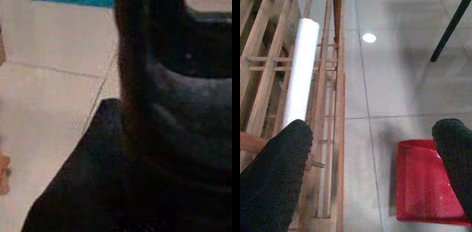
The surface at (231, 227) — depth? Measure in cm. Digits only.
5.5

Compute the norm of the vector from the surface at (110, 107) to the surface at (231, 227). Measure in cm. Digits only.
3.1

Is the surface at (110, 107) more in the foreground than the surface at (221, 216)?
No.

